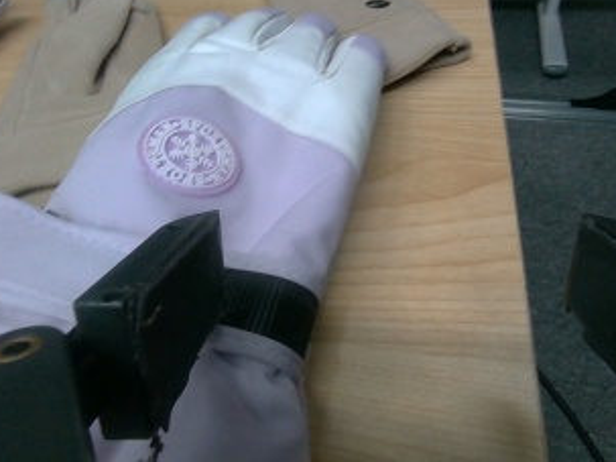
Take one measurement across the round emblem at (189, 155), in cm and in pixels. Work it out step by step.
True size: about 2.7 cm
Opposite edges: (141, 155), (234, 155)
Size in the image = 234 - 141 = 93 px
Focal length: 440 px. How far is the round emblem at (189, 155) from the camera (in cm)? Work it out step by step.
Depth = focal length * true size / size in the image = 440 * 2.7 / 93 = 12.8 cm
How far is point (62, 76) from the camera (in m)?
0.253
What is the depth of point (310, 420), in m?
0.114
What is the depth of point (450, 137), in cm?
19.0
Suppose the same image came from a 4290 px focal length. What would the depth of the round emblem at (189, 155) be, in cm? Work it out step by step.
Depth = focal length * true size / size in the image = 4290 * 2.7 / 93 = 124.5 cm
